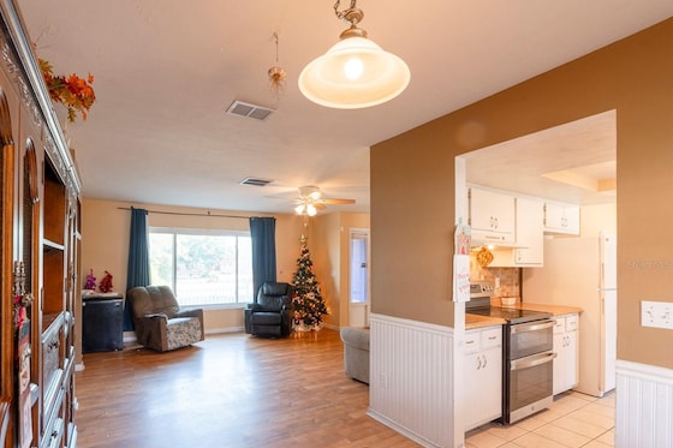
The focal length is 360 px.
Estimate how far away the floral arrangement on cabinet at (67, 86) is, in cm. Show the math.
Endpoints: (39, 58), (85, 119)
True span ≈ 31.6 cm
Span in pixels = √((85 - 39)² + (119 - 58)²) = 76 px
Depth = focal length · true span / span in pixels = 360 · 31.6 / 76 = 149.7 cm
